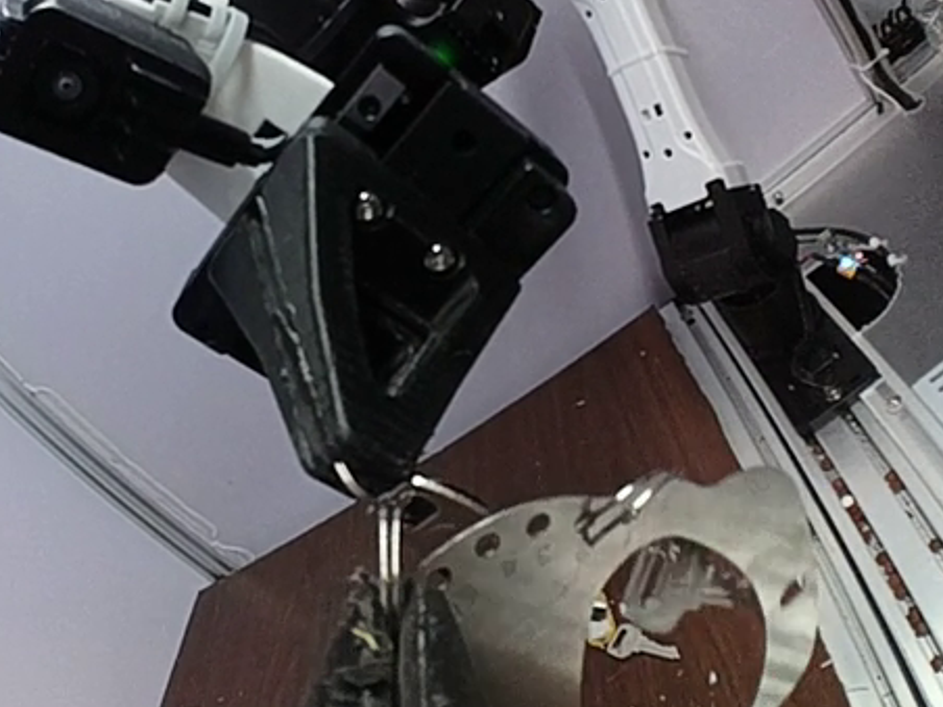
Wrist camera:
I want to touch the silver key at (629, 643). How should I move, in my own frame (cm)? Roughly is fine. The fingertips need to go 15 centimeters right, 30 centimeters down and 18 centimeters forward.
